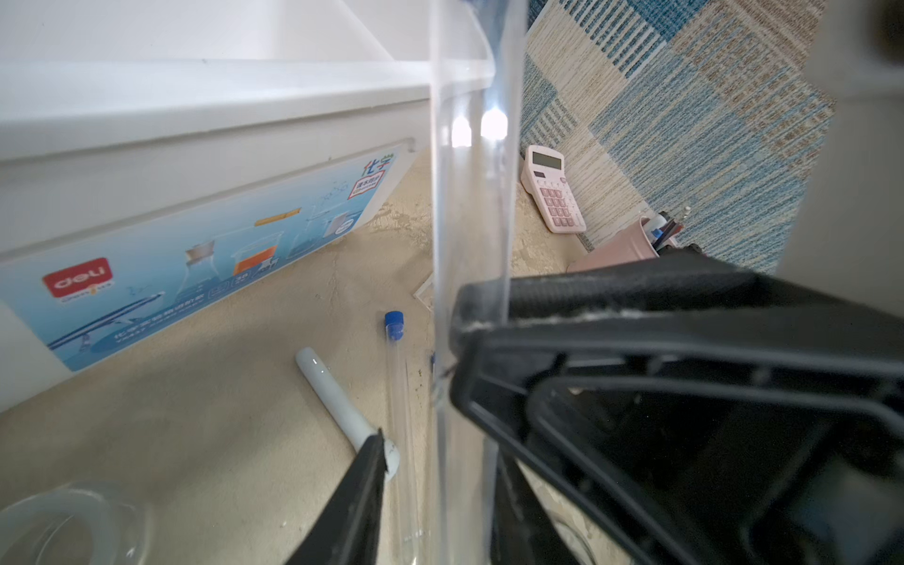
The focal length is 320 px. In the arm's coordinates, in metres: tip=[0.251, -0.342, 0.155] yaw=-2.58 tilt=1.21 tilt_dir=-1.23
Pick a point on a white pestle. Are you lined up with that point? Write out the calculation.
White pestle: pixel (337, 406)
Going straight down, the gripper lands at: (313, 503)
Offset right in the image ~ 0.002 m
Offset up in the image ~ 0.050 m
Image right, in the arm's axes = (cos(yaw), sin(yaw)) = (cos(-2.58), sin(-2.58)) = (-0.846, -0.533)
Image up, in the arm's axes = (-sin(yaw), cos(yaw)) = (0.533, -0.846)
Move = offset right * image right + offset up * image up = 0.002 * (-0.846, -0.533) + 0.050 * (0.533, -0.846) = (0.025, -0.043) m
Goal = tip + move = (0.251, -0.342) + (0.025, -0.043) = (0.276, -0.385) m
Distance to move = sqrt(0.025**2 + (-0.043)**2) = 0.050 m
Lined up (within 0.02 m)? 0.050 >= 0.02, so no
